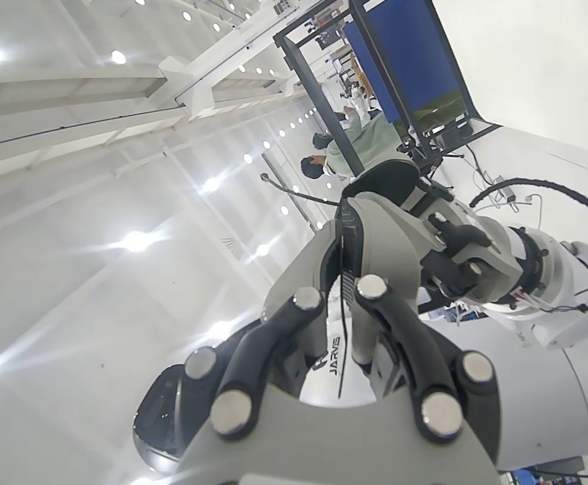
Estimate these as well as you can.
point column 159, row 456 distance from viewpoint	0.51 meters.
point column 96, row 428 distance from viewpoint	3.64 meters.
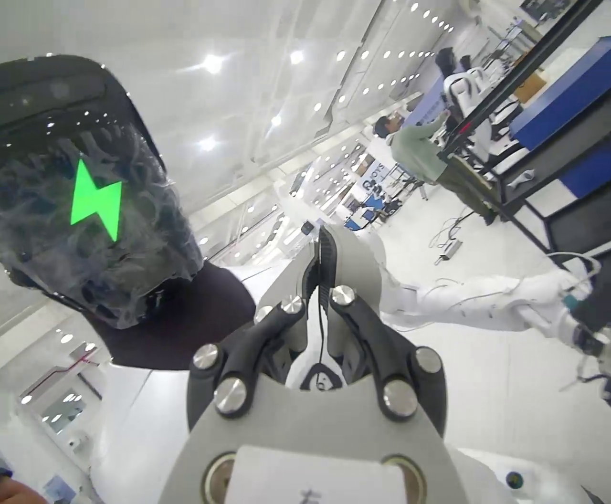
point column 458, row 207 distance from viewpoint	3.21 meters.
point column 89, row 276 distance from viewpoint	0.17 meters.
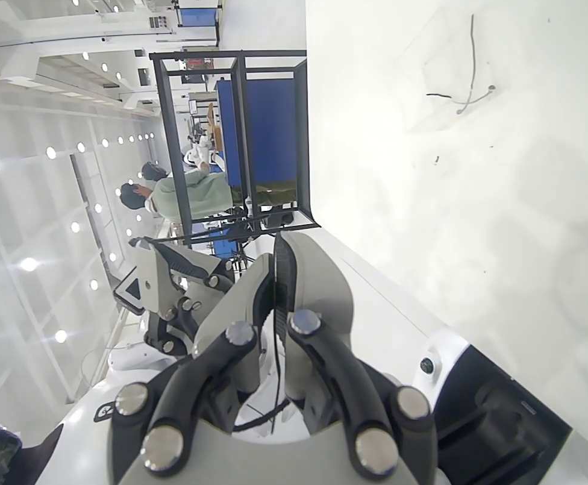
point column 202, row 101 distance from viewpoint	5.32 meters.
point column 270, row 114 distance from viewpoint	1.77 meters.
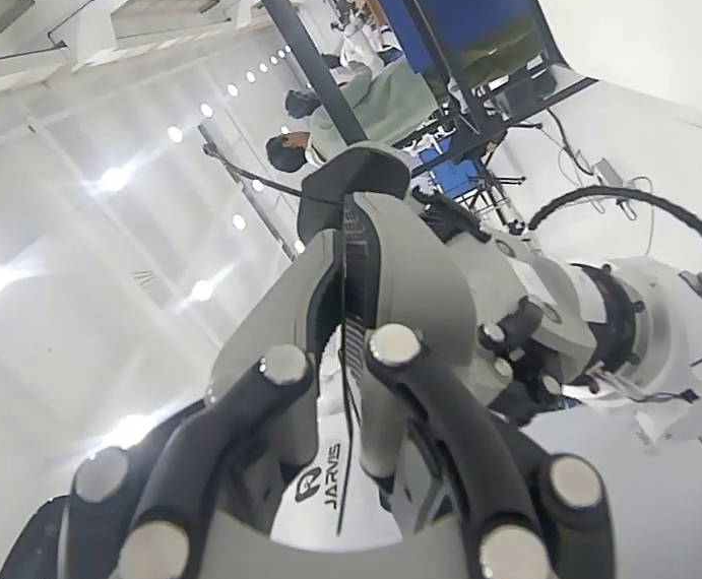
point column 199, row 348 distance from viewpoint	5.17 meters.
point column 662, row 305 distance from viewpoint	0.26 meters.
